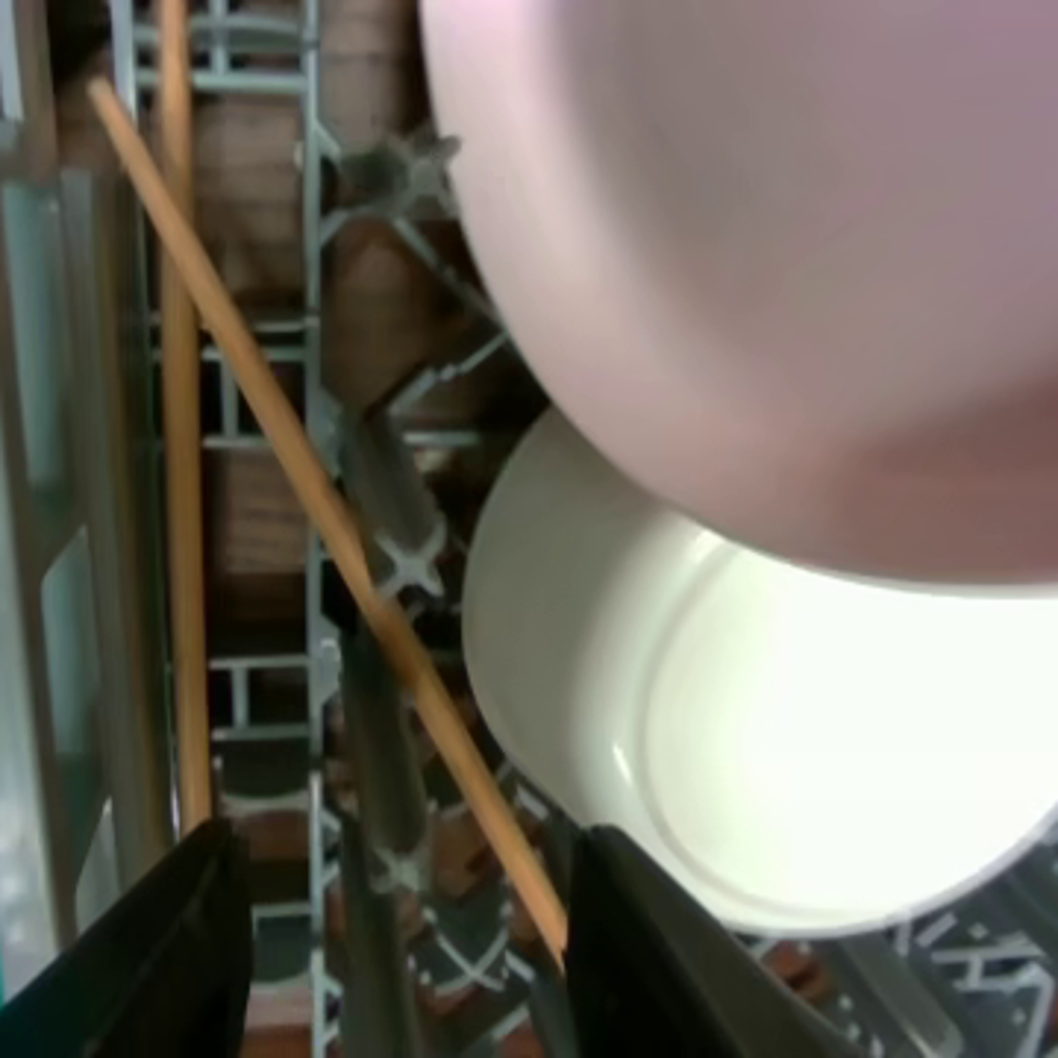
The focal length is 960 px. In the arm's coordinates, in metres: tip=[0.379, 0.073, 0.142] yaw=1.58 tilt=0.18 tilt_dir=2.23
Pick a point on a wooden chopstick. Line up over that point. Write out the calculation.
Wooden chopstick: at (274, 412)
Spot straight below the gripper: (334, 546)
Error right in the image ≈ -0.011 m
Error up in the image ≈ 0.027 m
Image right, in the arm's axes = (cos(yaw), sin(yaw)) = (cos(1.58), sin(1.58)) = (-0.009, 1.000)
Image up, in the arm's axes = (-sin(yaw), cos(yaw)) = (-1.000, -0.009)
Move = error right * image right + error up * image up = -0.011 * (-0.009, 1.000) + 0.027 * (-1.000, -0.009) = (-0.027, -0.011) m
Target = tip + move = (0.379, 0.073) + (-0.027, -0.011) = (0.352, 0.062) m
Length of the move = sqrt((-0.027)^2 + (-0.011)^2) = 0.029 m
Lined up before the move (within 0.02 m)? 0.029 >= 0.02, so no
